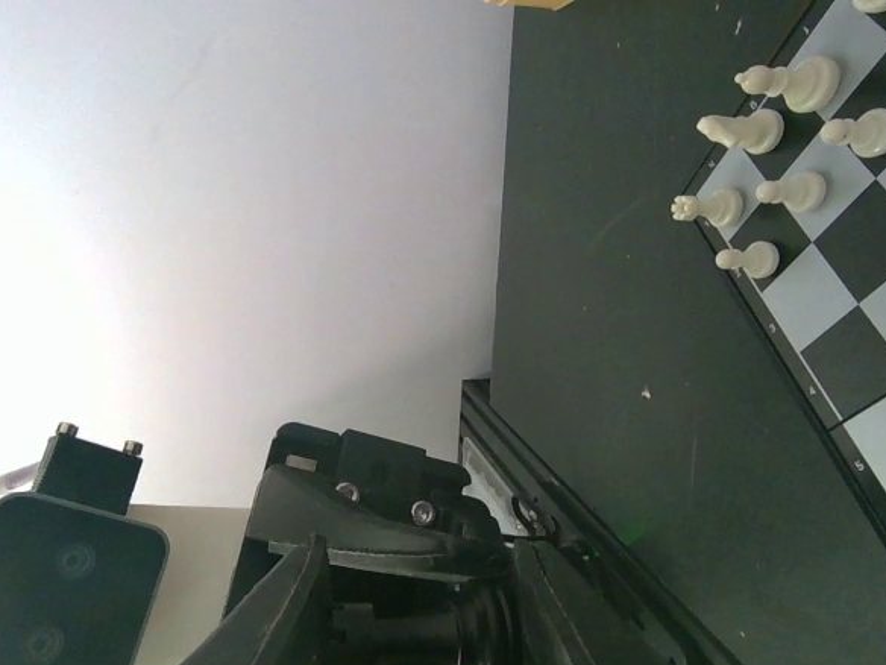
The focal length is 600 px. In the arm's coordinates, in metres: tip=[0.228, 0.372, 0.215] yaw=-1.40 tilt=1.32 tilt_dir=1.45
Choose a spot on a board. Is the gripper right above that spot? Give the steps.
Board: pixel (824, 310)
Spot straight below the gripper: (481, 564)
Error right in the picture ≈ -0.100 m (as if seen from straight overhead; perspective puts the point's pixel right of the landing spot)
Error up in the picture ≈ 0.030 m
Picture right, in the arm's axes = (cos(yaw), sin(yaw)) = (cos(-1.40), sin(-1.40)) = (0.170, -0.985)
Picture up, in the arm's axes = (-sin(yaw), cos(yaw)) = (0.985, 0.170)
Move = error right × picture right + error up × picture up = -0.100 × (0.170, -0.985) + 0.030 × (0.985, 0.170) = (0.013, 0.104) m
New position = tip + move = (0.228, 0.372) + (0.013, 0.104) = (0.241, 0.476) m
Length of the move = √(0.013² + 0.104²) = 0.105 m
Lined up (within 0.02 m)? 0.105 ≥ 0.02, so no
